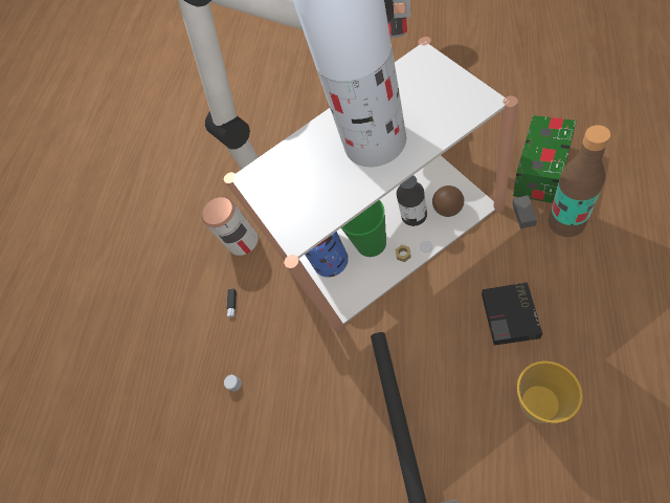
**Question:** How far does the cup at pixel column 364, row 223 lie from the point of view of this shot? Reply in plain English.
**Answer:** In camera coordinates, the cup at pixel column 364, row 223 has a depth of 89.5 cm.

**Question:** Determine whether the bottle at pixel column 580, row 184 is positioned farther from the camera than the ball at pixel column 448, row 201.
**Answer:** no

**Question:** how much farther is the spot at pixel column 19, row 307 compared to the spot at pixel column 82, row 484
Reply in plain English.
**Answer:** The distance from the camera to the spot at pixel column 19, row 307 exceeds that to the spot at pixel column 82, row 484 by 21.6 cm.

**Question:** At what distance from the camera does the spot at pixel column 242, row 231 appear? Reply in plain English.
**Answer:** The distance between the camera and the spot at pixel column 242, row 231 comes out to 90.9 cm.

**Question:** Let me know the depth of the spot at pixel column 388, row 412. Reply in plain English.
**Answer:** The spot at pixel column 388, row 412 is at a depth of 74.5 cm.

